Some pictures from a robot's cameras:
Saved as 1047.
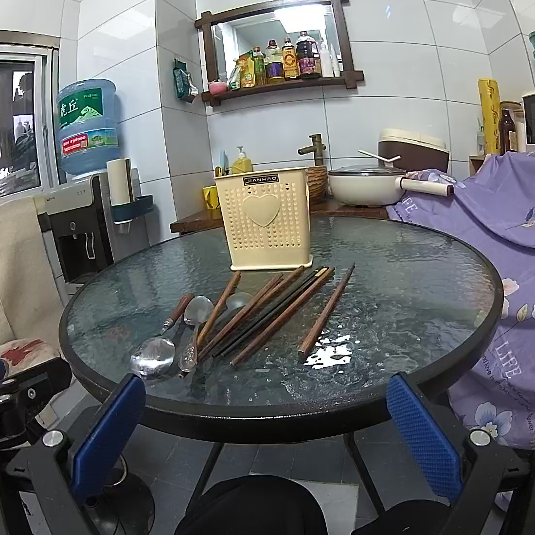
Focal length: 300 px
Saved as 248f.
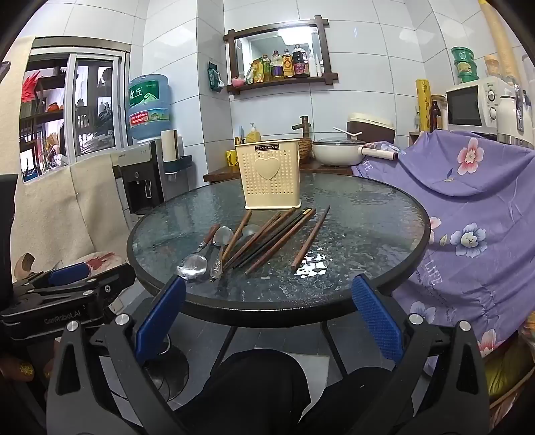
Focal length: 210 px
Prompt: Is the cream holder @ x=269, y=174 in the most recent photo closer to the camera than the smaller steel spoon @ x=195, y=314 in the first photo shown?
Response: nope

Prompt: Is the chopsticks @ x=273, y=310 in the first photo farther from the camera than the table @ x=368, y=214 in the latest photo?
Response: nope

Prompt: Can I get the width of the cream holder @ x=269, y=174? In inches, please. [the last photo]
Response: roughly 5.3 in

